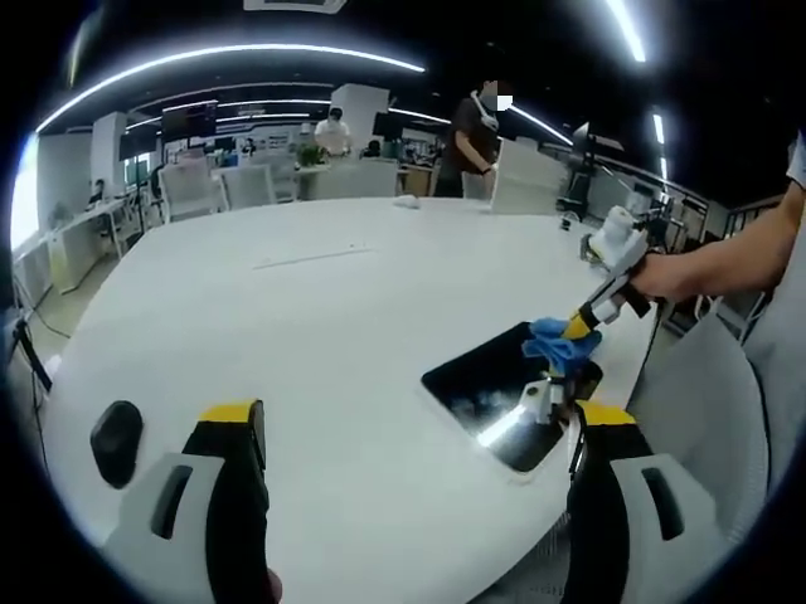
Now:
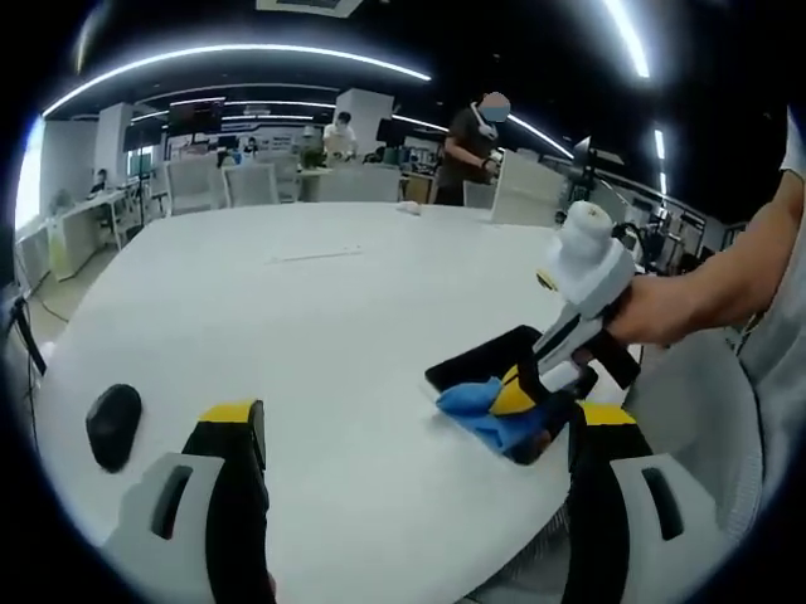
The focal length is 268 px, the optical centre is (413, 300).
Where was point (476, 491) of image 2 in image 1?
[478, 495]
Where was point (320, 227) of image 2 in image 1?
[319, 226]
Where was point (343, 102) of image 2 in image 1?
[338, 98]
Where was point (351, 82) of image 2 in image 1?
[346, 77]
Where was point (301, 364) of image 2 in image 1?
[302, 370]
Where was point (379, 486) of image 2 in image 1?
[381, 492]
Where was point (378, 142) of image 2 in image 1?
[374, 136]
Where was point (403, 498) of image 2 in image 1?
[405, 504]
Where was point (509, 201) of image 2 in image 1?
[509, 191]
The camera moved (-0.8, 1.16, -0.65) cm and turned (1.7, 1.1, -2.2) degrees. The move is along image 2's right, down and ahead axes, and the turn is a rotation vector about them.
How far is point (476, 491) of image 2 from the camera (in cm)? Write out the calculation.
In image 1: (478, 495)
Lens distortion: too large to triangulate
Depth by eye ≈ 18.8 cm
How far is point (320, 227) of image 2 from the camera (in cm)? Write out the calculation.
In image 1: (319, 226)
Lens distortion: small
Corrected for the turn = (319, 226) rotated by (-1.7, -1.1, 2.2) degrees = (317, 230)
Shift in x = 317 − 320 = -3 px, too small to triangulate
Depth by eye ≈ 82.9 cm
